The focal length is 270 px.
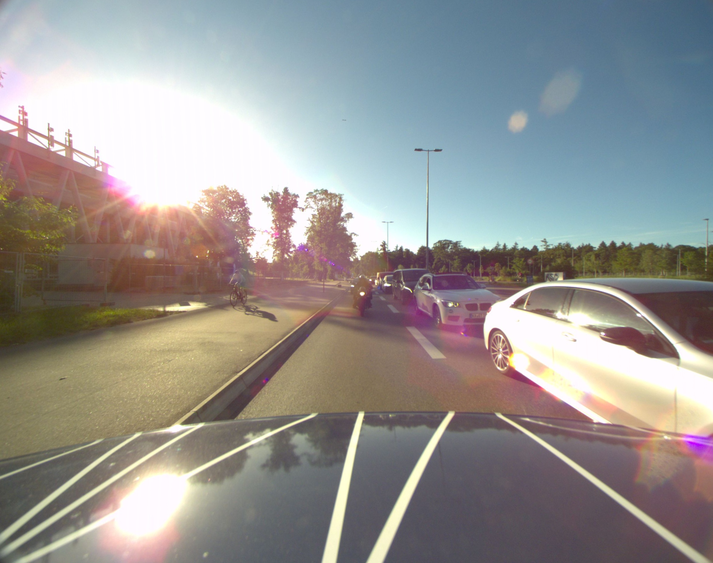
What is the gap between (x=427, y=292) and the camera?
8243 mm

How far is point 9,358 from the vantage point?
4.99 metres

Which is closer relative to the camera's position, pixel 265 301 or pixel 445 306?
pixel 445 306

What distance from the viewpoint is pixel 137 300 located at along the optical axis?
588 inches

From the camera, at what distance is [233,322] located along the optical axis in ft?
28.9

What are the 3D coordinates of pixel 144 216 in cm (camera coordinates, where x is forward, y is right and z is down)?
(6862, -5358, -1636)

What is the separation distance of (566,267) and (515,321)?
4108 cm

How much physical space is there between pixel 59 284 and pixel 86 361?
87.5 feet

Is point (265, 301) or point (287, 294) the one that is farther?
point (287, 294)

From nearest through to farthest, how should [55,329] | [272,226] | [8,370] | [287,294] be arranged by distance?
1. [8,370]
2. [55,329]
3. [287,294]
4. [272,226]

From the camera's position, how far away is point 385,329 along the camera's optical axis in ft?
26.9

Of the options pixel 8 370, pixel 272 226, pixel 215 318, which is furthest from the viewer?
pixel 272 226

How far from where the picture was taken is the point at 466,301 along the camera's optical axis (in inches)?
269

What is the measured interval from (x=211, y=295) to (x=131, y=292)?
244 inches

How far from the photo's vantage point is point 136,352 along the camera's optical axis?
546 centimetres

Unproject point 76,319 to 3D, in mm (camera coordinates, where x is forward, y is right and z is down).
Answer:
(8339, -8534, 1153)

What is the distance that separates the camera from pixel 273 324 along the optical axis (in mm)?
8428

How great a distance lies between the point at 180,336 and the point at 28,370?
2547 millimetres

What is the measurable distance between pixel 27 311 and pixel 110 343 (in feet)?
22.9

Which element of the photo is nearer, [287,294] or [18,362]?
[18,362]

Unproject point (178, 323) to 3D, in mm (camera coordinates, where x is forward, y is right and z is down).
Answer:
(8563, -5615, 1329)

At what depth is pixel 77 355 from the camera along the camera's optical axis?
518 centimetres

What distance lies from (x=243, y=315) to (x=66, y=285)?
23.3 meters
